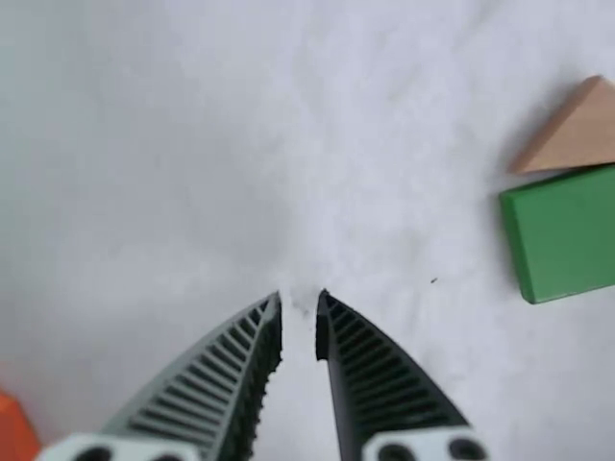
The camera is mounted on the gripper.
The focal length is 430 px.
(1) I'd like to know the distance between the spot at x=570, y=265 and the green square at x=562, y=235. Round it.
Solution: 1 centimetre.
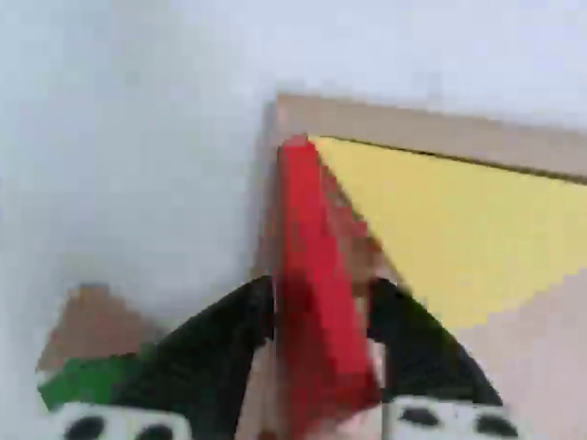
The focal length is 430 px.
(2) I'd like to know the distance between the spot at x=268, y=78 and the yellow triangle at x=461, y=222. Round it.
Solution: 7 centimetres.
